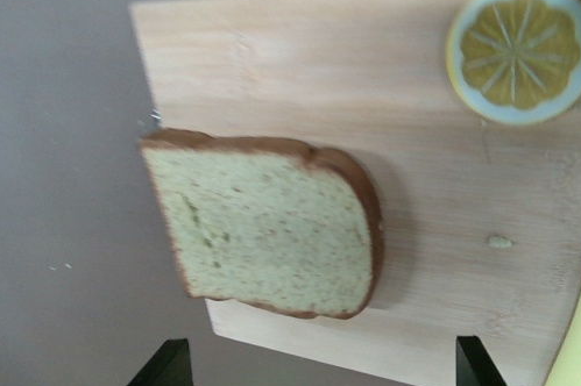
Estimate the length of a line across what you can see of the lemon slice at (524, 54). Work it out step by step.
Physical size ~ 5.9 cm
Endpoints: (471, 1), (573, 103)
Size in pixels = sqrt((573 - 471)**2 + (103 - 1)**2) = 144 px
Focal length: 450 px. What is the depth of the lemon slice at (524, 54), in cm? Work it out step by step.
Distance = focal length * physical size / size in pixels = 450 * 5.9 / 144 = 18.4 cm
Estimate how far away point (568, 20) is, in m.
0.172
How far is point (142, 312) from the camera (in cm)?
38.7
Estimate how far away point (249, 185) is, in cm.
24.7
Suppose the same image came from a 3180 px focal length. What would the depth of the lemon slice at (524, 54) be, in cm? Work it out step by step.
Distance = focal length * physical size / size in pixels = 3180 * 5.9 / 144 = 130.3 cm
